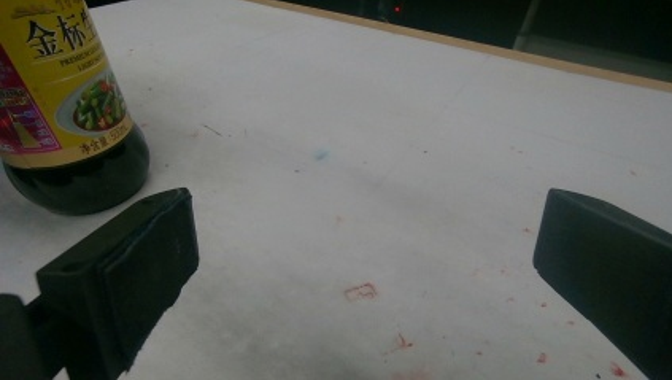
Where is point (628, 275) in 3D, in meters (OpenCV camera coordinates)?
(0.060, 0.018, 0.070)

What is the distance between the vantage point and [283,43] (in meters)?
0.400

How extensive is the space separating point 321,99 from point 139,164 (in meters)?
0.156

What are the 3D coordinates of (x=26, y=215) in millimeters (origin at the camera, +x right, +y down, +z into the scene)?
(-165, 14, 180)

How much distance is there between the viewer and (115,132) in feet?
0.574

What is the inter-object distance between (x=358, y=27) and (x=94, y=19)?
34.5 cm

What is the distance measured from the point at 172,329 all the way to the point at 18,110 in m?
0.115

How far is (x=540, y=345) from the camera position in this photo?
139 mm

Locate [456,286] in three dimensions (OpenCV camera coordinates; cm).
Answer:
(5.6, 4.5, 15.9)

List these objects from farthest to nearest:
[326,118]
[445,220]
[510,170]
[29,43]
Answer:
[326,118] > [510,170] > [445,220] > [29,43]

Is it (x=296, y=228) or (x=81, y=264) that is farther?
(x=296, y=228)

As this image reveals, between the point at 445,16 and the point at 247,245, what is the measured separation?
178.8 centimetres

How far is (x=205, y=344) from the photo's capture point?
0.438 ft

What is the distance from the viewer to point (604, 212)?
0.075 metres

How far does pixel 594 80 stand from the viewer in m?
0.356

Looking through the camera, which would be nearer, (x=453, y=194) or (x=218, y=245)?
(x=218, y=245)

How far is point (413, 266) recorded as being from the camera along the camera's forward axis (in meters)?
0.167

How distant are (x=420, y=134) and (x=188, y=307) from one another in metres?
0.195

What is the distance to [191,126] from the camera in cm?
25.3

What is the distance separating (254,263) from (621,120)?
0.327 metres

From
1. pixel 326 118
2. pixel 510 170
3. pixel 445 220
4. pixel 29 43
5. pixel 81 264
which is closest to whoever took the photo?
pixel 81 264

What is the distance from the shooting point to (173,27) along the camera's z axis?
0.429 meters

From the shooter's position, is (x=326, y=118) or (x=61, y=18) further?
(x=326, y=118)
